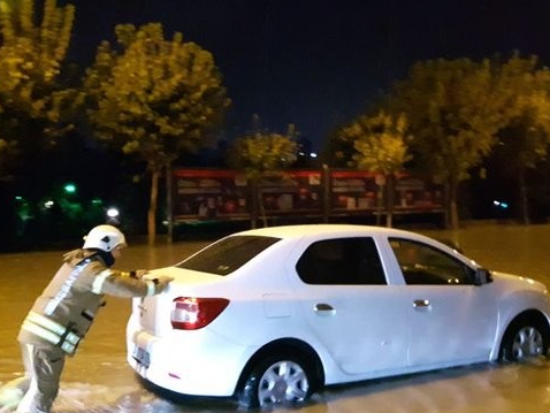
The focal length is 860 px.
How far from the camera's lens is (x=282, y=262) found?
699cm

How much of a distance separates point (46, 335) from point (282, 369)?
1886mm

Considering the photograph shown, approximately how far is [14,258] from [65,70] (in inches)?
186

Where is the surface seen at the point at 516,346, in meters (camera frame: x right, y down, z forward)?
(2.38, 1.39, 8.49)

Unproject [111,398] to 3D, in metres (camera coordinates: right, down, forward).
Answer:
(-1.42, 1.67, 7.41)

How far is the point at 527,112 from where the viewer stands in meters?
30.6

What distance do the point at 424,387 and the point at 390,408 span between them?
75 cm

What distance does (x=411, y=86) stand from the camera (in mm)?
30574

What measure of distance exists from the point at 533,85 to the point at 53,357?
28.3m

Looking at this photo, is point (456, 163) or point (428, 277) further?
point (456, 163)

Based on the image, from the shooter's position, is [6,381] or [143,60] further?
[143,60]

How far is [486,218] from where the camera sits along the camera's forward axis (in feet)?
116

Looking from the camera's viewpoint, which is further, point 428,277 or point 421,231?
point 421,231

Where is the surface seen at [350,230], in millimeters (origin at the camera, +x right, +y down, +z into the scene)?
(663, 213, 7577)

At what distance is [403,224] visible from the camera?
103 ft

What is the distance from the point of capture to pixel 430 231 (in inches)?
1180

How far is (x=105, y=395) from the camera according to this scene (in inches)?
296

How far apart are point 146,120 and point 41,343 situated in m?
15.0

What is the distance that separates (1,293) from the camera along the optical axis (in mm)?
13795

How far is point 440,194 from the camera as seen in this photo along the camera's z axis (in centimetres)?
3122

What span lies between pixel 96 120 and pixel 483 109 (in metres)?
13.3

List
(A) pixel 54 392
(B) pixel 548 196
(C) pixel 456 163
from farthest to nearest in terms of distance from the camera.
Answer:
(B) pixel 548 196, (C) pixel 456 163, (A) pixel 54 392

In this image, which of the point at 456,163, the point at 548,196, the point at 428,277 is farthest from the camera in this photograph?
the point at 548,196
